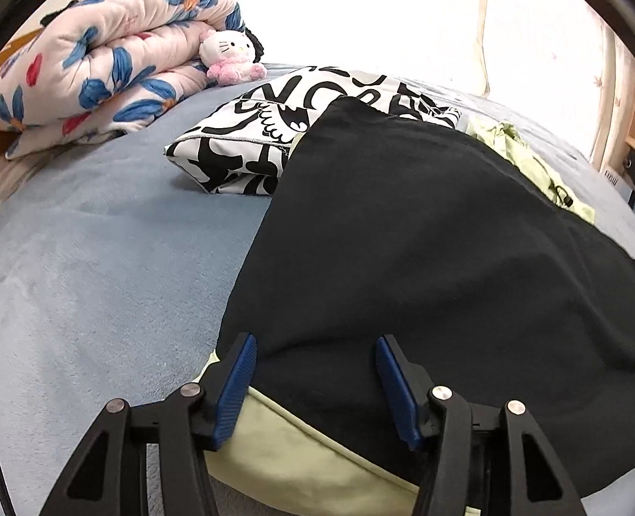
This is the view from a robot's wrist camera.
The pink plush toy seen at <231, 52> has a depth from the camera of 20.7 inches.
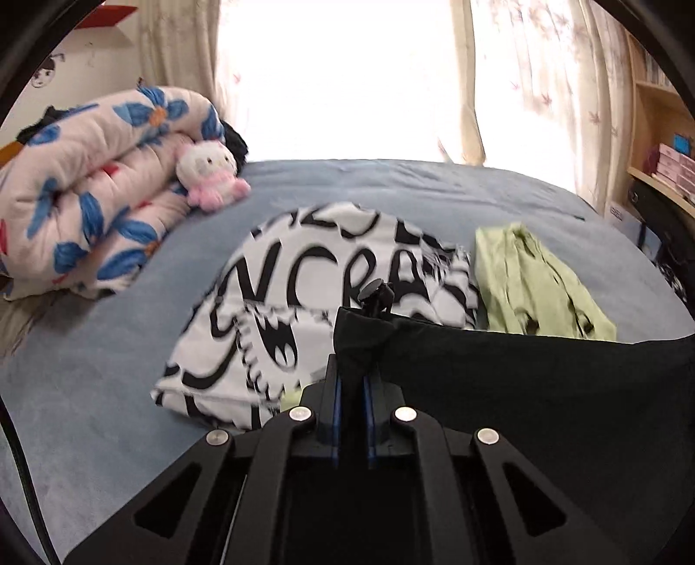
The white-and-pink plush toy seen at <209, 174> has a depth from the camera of 21.1 inches.
